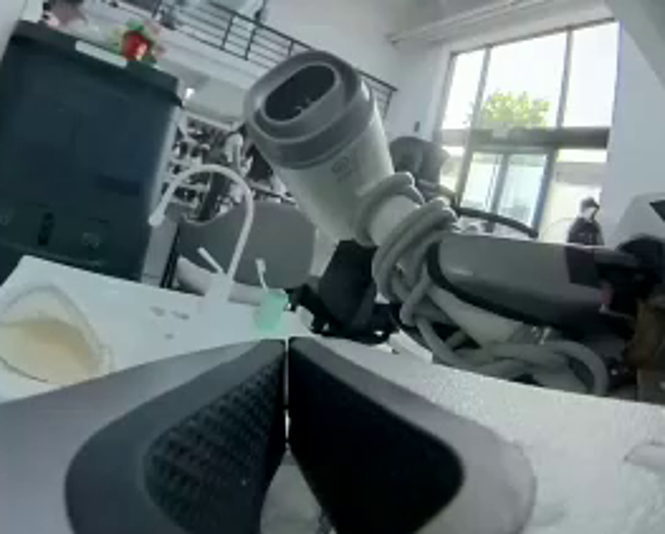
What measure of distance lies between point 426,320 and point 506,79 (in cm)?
679.8

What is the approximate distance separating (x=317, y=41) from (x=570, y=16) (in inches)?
166.92

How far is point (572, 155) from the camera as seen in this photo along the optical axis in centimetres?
470.4

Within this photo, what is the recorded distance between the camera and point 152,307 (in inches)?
33.53

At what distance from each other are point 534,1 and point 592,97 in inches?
64.43

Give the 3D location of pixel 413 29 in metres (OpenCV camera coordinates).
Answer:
(1.644, -4.320, 6.175)

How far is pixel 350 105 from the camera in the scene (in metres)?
0.184

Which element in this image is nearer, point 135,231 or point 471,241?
point 471,241

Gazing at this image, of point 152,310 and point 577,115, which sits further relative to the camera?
point 577,115

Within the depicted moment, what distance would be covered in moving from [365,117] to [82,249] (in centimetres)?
96.3

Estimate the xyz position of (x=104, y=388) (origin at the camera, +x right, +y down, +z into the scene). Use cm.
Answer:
(-5.0, 3.0, 8.1)

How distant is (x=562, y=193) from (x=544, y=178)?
1.204 ft

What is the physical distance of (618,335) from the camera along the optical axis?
17.8 cm

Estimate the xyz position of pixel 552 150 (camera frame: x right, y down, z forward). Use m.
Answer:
(3.154, -1.467, 4.947)

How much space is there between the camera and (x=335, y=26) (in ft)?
19.800

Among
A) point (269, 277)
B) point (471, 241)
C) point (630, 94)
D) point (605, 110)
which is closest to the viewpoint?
point (471, 241)

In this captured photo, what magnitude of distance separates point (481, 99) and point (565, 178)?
85.50 inches

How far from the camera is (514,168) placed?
5.547 metres

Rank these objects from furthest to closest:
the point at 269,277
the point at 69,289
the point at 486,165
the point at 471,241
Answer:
the point at 486,165 → the point at 269,277 → the point at 69,289 → the point at 471,241

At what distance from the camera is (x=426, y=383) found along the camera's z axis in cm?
9.5

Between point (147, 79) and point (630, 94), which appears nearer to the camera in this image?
point (147, 79)

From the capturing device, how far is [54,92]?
72.1 centimetres

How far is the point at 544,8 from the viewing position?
447.1 centimetres
